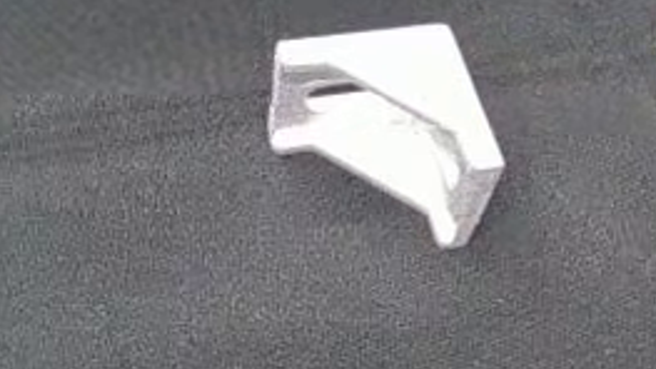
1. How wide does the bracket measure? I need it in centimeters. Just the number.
5.4
